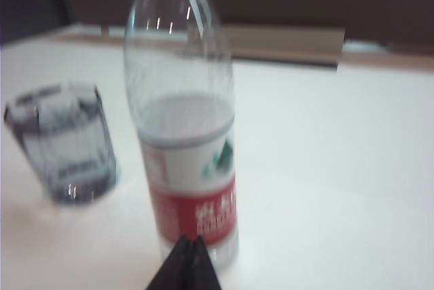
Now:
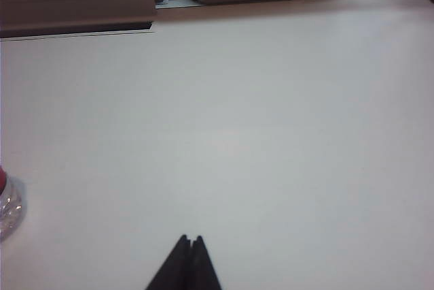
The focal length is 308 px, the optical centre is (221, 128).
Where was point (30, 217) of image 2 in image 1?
[244, 263]
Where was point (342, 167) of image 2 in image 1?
out of view
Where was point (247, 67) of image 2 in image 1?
out of view
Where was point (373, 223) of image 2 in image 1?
out of view
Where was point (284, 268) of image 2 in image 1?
out of view
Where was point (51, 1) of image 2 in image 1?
[243, 30]
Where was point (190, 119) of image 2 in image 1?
[414, 195]
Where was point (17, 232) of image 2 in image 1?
[232, 277]
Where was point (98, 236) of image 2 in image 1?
out of view
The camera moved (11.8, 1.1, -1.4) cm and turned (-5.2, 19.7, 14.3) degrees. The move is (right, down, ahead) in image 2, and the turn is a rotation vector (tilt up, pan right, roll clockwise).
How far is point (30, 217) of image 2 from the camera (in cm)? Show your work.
Same point in image 1: (244, 263)
Lens distortion: small
Without the rotation = (244, 263) rotated by (5.2, -19.7, -14.3) degrees = (168, 236)
Shift in x = 168 - 30 = 138 px
Pixels from centre = 168 - 221 = -53 px
Depth = (focal length · move right - pixels from centre · move ahead) / shift = (308 · 11.8 - (-53) · (-1.4)) / 138 = (3634.4 - 74.2) / 138 = 3560.2 / 138 = 25.8 cm
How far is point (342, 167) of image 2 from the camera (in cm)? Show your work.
Same point in image 1: out of view, so can't triangulate
Depth ≈ 28.8 cm
